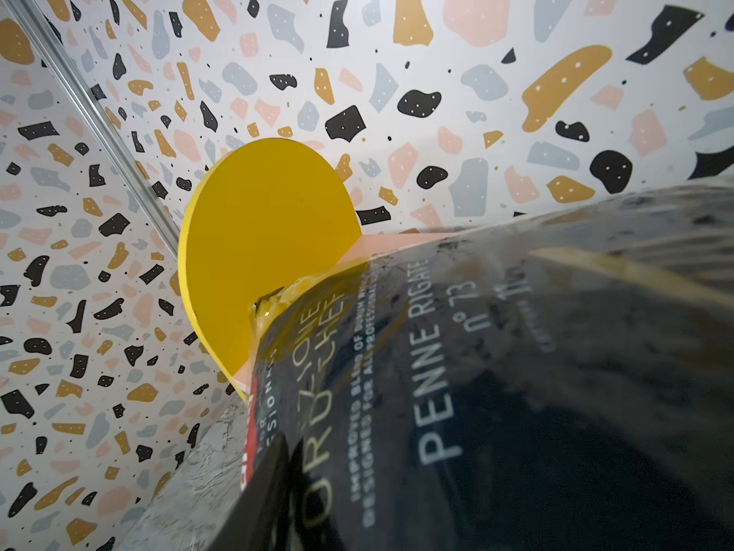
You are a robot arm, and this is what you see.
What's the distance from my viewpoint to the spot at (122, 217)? 0.630m
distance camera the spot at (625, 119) 0.301m
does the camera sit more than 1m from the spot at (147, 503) no
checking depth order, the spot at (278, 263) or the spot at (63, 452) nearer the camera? the spot at (278, 263)
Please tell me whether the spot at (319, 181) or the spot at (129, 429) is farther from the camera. the spot at (129, 429)
